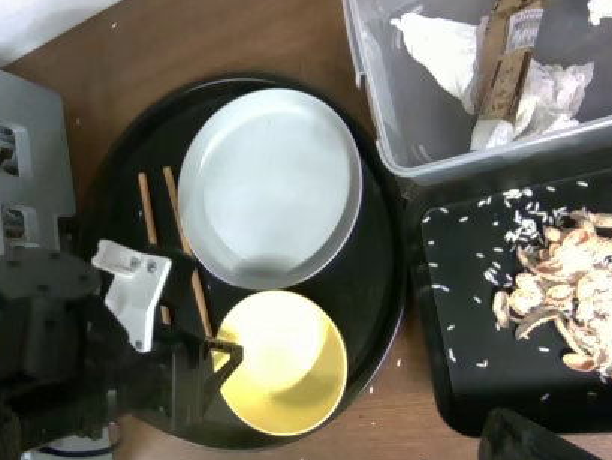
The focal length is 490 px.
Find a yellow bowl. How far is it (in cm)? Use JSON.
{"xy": [283, 390], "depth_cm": 44.6}
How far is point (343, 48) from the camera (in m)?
0.451
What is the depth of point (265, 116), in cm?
46.4
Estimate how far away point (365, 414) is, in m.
0.419
